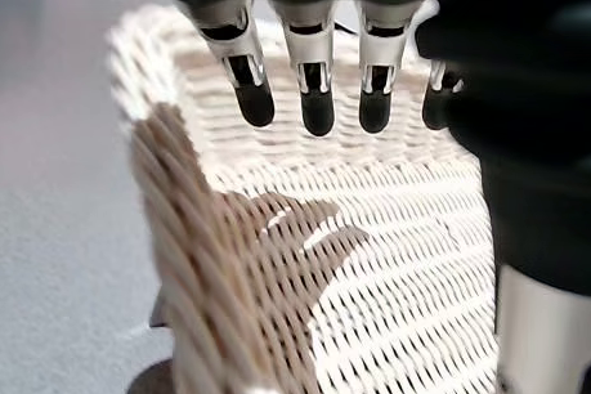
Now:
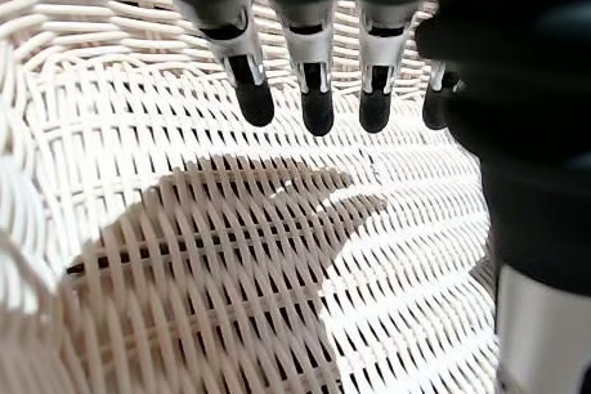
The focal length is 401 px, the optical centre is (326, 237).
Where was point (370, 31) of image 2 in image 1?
on the gripper
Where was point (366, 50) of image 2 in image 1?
on the gripper
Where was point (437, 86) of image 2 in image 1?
on the gripper
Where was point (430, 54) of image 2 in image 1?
on the gripper
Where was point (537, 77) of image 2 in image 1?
on the gripper
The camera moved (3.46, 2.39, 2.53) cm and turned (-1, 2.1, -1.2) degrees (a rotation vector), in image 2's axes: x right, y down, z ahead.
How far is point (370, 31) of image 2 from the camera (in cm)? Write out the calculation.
Match in image 1: it moves with the camera, so can't triangulate
Depth ≈ 11.6 cm
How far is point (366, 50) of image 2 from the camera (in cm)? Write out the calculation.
Match in image 1: it moves with the camera, so can't triangulate
Depth ≈ 12.6 cm
